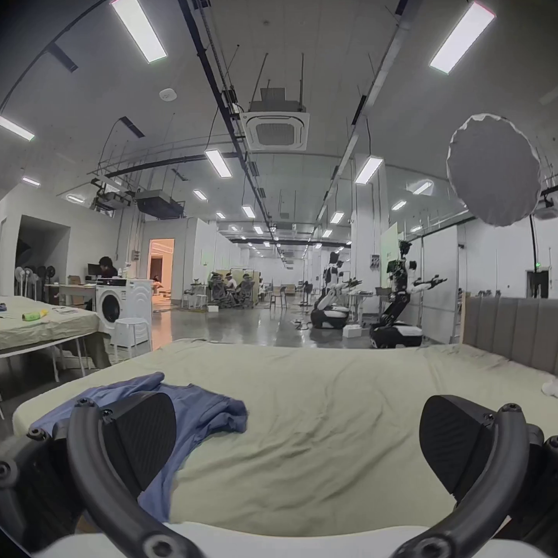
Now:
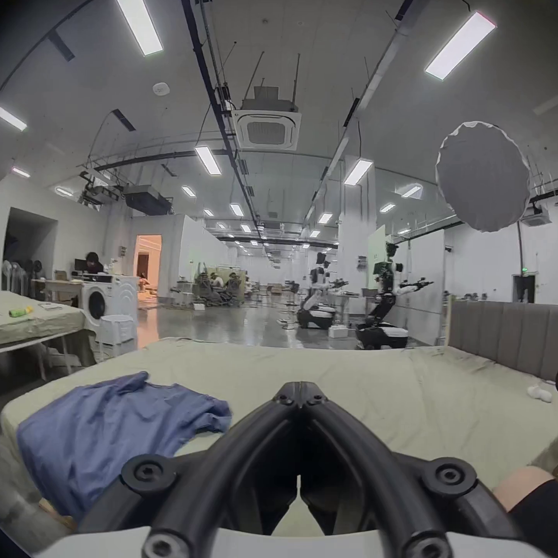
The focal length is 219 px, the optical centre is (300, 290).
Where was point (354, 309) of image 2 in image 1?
[368, 308]
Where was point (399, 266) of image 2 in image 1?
[412, 264]
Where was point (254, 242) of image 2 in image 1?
[266, 243]
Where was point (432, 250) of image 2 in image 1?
[445, 247]
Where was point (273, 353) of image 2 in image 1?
[288, 353]
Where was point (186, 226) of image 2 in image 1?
[199, 229]
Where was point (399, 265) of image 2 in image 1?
[412, 263]
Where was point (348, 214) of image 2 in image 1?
[360, 212]
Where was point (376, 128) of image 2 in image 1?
[384, 125]
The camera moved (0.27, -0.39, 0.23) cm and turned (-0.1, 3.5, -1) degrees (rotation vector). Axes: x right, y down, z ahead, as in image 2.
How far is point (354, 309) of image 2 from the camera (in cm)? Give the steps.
In image 1: (368, 308)
Lens distortion: small
Without the rotation = (368, 308) rotated by (0.1, -3.5, 1) degrees = (353, 308)
Disparity in x = 353 − 354 = -1 px, too small to triangulate
Depth ≈ 555.8 cm
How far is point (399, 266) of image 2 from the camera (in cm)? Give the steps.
In image 1: (412, 264)
Lens distortion: too large to triangulate
Depth ≈ 266.1 cm
